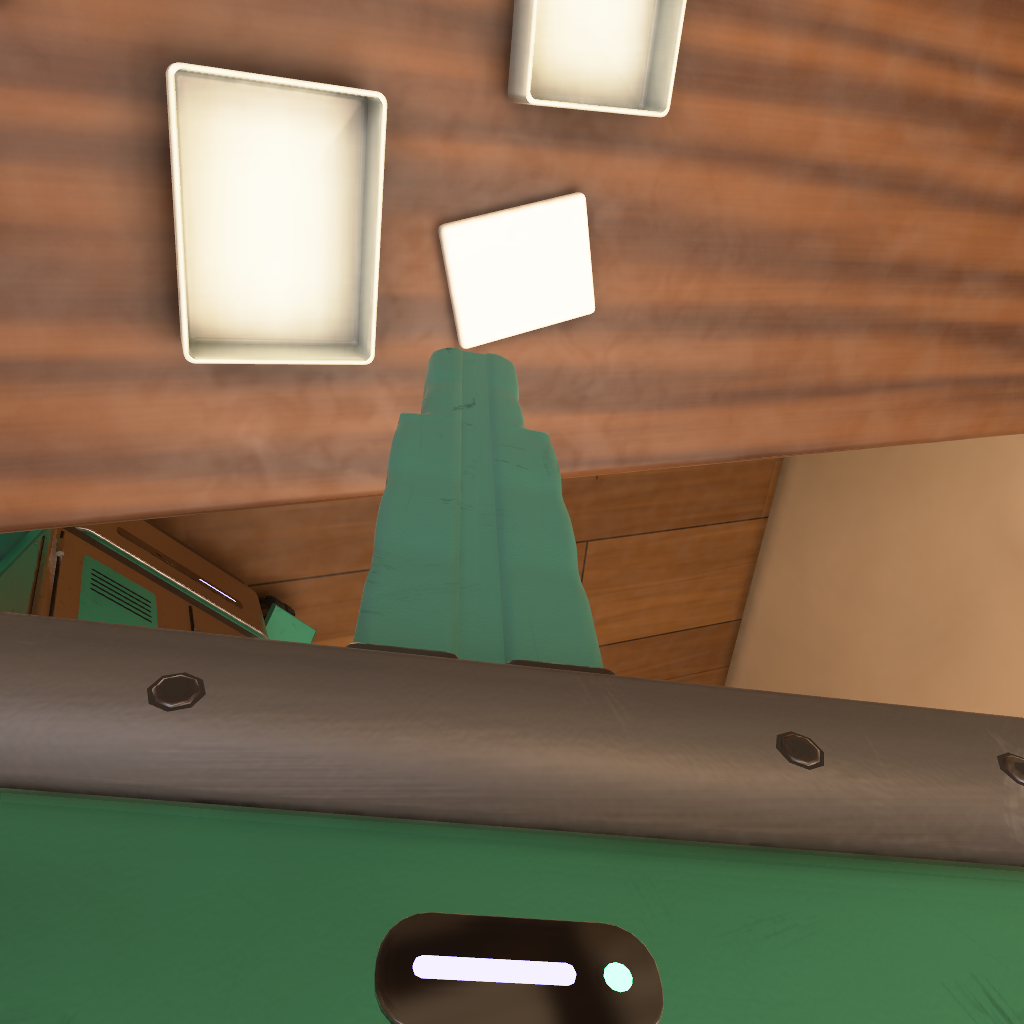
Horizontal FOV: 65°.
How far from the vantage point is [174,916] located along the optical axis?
5.2 centimetres

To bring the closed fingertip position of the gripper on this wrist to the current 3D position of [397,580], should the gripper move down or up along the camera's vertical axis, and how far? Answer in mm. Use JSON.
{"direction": "down", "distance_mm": 39}

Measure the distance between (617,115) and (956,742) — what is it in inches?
19.75

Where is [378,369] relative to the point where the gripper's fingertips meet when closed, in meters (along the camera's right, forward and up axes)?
(-0.075, 0.311, 0.062)

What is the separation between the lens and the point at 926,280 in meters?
0.667

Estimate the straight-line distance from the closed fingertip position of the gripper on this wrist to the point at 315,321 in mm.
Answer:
311

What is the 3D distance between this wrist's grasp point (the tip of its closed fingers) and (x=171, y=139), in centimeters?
28.3

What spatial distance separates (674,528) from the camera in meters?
1.709

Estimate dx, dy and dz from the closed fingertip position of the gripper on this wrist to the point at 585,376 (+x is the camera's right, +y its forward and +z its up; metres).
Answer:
(0.065, 0.374, 0.069)

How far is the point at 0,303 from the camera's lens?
42.0cm

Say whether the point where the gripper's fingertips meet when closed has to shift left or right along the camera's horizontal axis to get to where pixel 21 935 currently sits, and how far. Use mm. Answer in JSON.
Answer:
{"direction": "left", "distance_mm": 19}

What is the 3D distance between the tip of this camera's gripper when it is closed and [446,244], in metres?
0.314

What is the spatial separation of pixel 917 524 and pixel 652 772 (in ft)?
5.077

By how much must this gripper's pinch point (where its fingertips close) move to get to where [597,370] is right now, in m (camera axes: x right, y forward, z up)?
(0.074, 0.376, 0.073)

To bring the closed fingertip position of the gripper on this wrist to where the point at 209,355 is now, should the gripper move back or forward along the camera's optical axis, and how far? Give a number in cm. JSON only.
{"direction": "forward", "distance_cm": 24.0}

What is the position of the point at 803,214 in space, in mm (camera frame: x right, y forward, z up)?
(216, 590, 220)

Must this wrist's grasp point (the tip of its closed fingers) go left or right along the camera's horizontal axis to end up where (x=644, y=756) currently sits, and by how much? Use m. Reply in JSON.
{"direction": "right", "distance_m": 0.024}

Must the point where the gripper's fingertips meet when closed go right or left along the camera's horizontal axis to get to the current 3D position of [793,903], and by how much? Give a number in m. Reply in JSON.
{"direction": "right", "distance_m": 0.033}

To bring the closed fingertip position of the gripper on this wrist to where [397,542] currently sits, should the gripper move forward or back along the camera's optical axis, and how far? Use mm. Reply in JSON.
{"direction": "back", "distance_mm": 89}

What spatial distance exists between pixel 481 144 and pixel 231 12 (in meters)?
0.148
